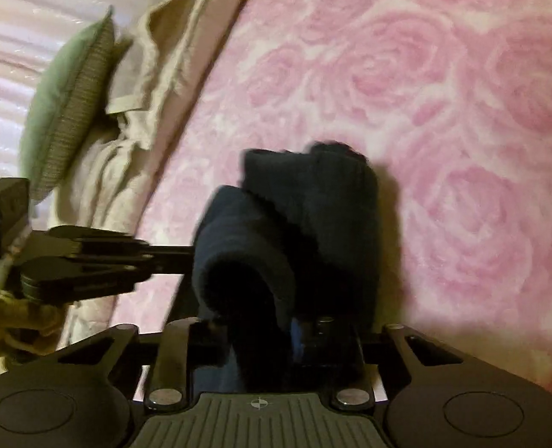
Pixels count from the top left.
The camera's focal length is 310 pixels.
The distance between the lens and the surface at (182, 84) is 47.1 cm.
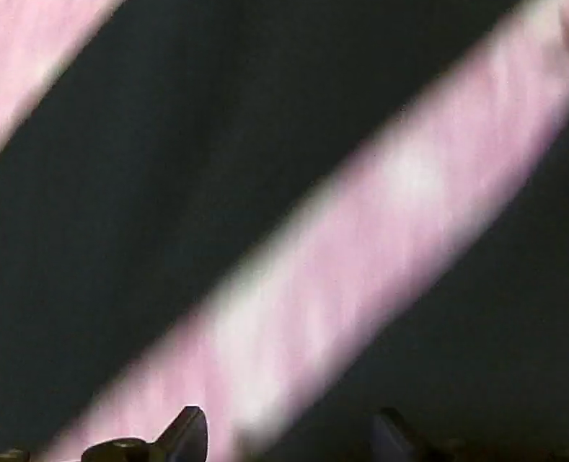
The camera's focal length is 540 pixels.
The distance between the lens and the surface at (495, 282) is 18.4 cm.
